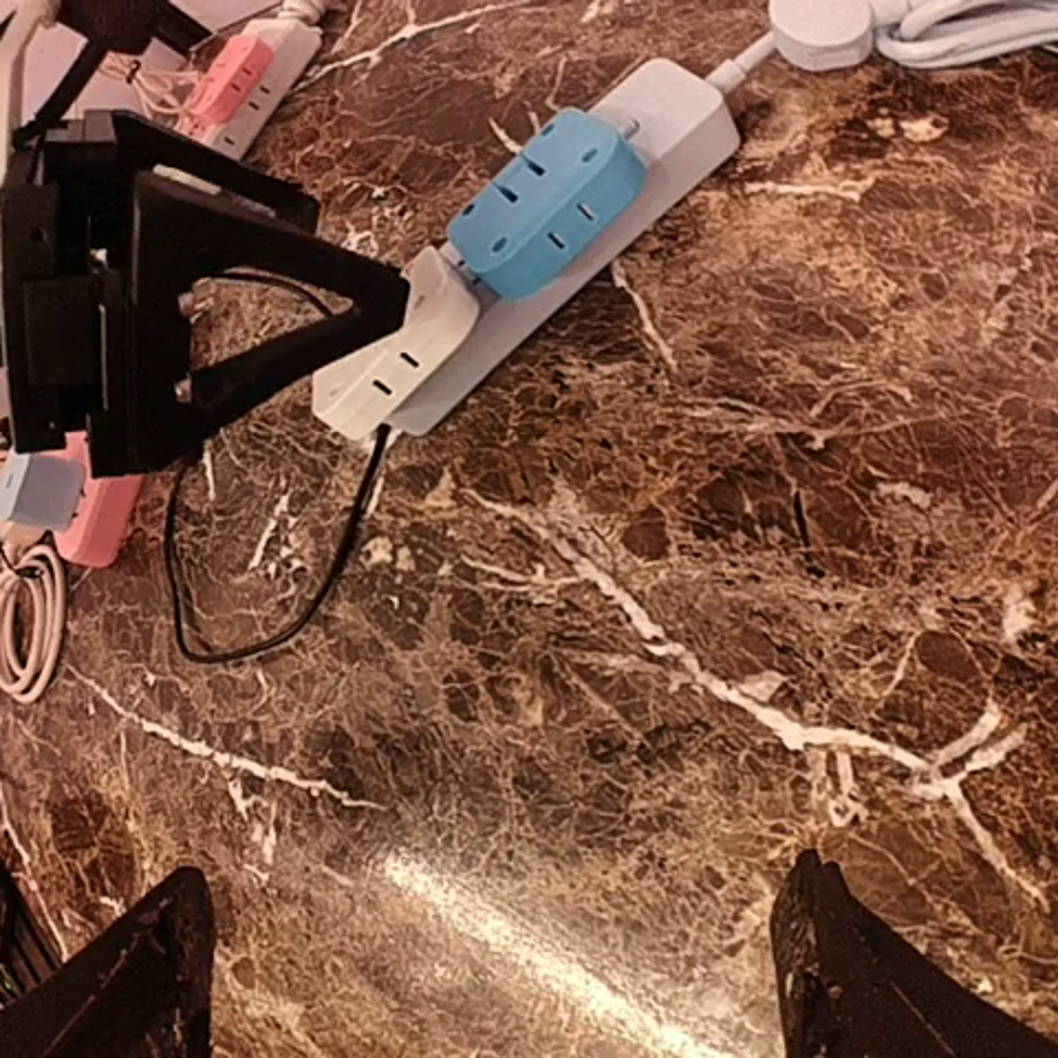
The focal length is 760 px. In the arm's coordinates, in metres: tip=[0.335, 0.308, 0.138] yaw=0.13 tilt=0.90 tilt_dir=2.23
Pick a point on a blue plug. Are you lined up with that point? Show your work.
Blue plug: at (578, 175)
Going straight down, the gripper lands at: (735, 822)
Offset right in the picture: about -0.012 m
Offset up in the picture: about 0.185 m
Picture right, in the arm's axes = (cos(yaw), sin(yaw)) = (cos(0.13), sin(0.13)) = (0.992, 0.130)
Picture up, in the arm's axes = (-sin(yaw), cos(yaw)) = (-0.130, 0.992)
Move = offset right * picture right + offset up * picture up = -0.012 * (0.992, 0.130) + 0.185 * (-0.130, 0.992) = (-0.036, 0.182) m
Target = tip + move = (0.335, 0.308) + (-0.036, 0.182) = (0.299, 0.490) m
Distance to move = sqrt((-0.036)^2 + 0.182^2) = 0.186 m
Lined up (within 0.02 m)? 0.186 >= 0.02, so no
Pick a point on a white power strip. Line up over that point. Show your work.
White power strip: at (675, 120)
Going straight down, the gripper lands at: (735, 822)
Offset right in the picture: about 0.015 m (measured parallel to the ground, though from here the point appears left of the landing spot)
Offset up in the picture: about 0.223 m
Picture right, in the arm's axes = (cos(yaw), sin(yaw)) = (cos(0.13), sin(0.13)) = (0.992, 0.130)
Picture up, in the arm's axes = (-sin(yaw), cos(yaw)) = (-0.130, 0.992)
Move = offset right * picture right + offset up * picture up = 0.015 * (0.992, 0.130) + 0.223 * (-0.130, 0.992) = (-0.014, 0.223) m
Target = tip + move = (0.335, 0.308) + (-0.014, 0.223) = (0.321, 0.531) m
Distance to move = sqrt((-0.014)^2 + 0.223^2) = 0.223 m
Lined up before moving (within 0.02 m)? 0.223 >= 0.02, so no
